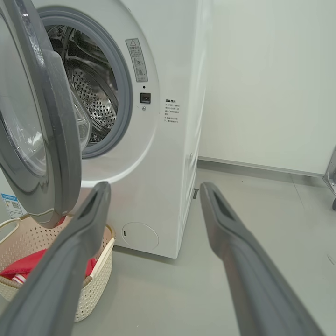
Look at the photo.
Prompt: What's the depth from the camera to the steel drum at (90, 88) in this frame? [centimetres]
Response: 74.9

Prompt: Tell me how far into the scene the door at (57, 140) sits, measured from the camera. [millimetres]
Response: 247

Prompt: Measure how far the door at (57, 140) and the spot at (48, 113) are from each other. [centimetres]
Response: 3.1

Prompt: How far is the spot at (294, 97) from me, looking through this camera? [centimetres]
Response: 88.6

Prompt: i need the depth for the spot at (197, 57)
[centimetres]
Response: 40.8

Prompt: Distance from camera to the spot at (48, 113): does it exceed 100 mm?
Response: yes

